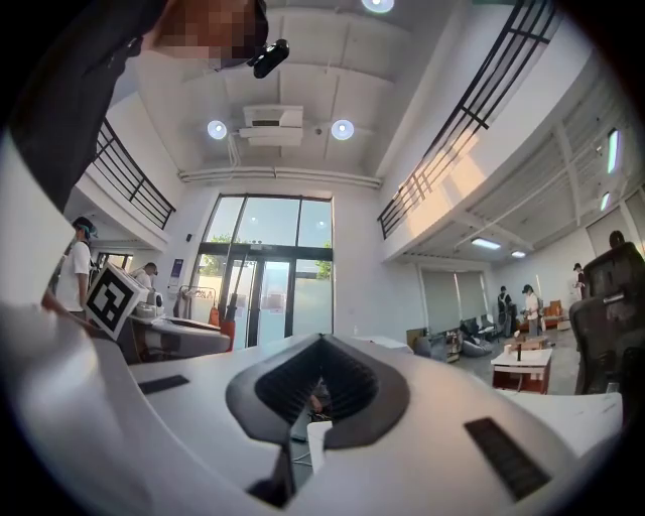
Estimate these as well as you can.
Is the camera more than 7 metres away from the spot at (392, 319)? Answer yes or no. -> no
Find the depth of the spot at (369, 324). -> 3.19 metres, roughly.
i need the depth for the spot at (264, 251) -> Somewhere near 3.61 metres.
